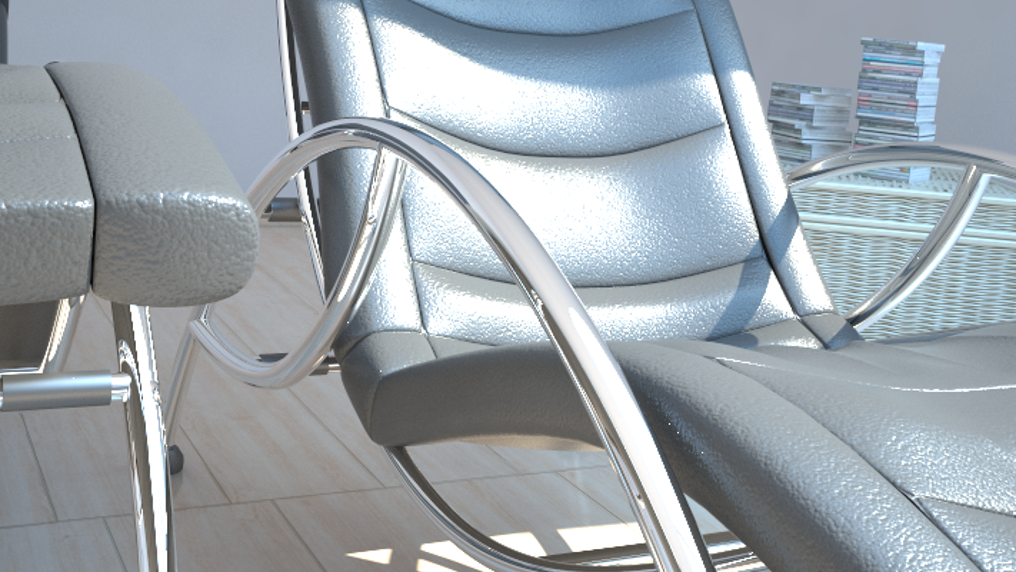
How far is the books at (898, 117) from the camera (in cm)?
270.7
